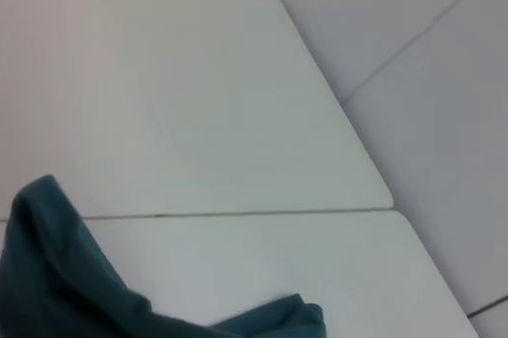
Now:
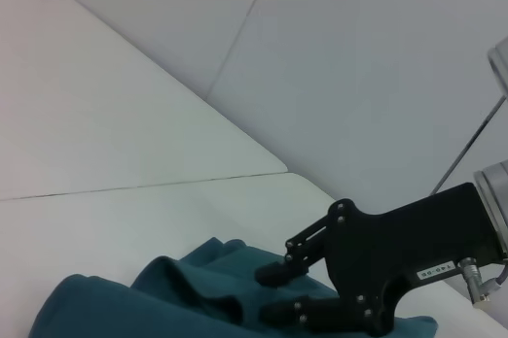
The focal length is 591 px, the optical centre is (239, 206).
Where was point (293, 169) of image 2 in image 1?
[399, 206]
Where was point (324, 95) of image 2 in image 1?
[458, 148]
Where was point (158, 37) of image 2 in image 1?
[317, 22]
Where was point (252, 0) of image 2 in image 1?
[423, 24]
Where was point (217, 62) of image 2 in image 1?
[365, 71]
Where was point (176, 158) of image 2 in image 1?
[287, 180]
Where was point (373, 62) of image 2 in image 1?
out of view
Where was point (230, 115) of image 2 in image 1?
[358, 126]
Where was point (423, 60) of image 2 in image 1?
out of view
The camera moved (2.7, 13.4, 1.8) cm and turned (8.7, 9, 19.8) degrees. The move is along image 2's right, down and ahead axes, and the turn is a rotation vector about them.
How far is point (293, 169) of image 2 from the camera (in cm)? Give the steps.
Match in image 1: (399, 206)
Lens distortion: small
Without the rotation = (399, 206) rotated by (-8.7, -9, -19.8) degrees = (311, 256)
Parallax in y = 256 − 169 = 87 px
Pixels from centre = 256 − 206 = 50 px
Depth = (focal length × move down − pixels from centre × move ahead) ÷ parallax = (591 × 13.4 − 50 × 1.8) ÷ 87 = (7919.4 − 90) ÷ 87 = 7829.4 ÷ 87 = 90.0 cm
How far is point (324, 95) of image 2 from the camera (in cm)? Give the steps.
Match in image 1: (458, 148)
Lens distortion: small
Without the rotation = (458, 148) rotated by (-8.7, -9, -19.8) degrees = (342, 185)
Parallax in y = 185 − 95 = 90 px
Pixels from centre = 185 − 206 = -21 px
Depth = (focal length × move down − pixels from centre × move ahead) ÷ parallax = (591 × 13.4 − (-21) × 1.8) ÷ 90 = (7919.4 − (-37.8)) ÷ 90 = 7957.2 ÷ 90 = 88.4 cm
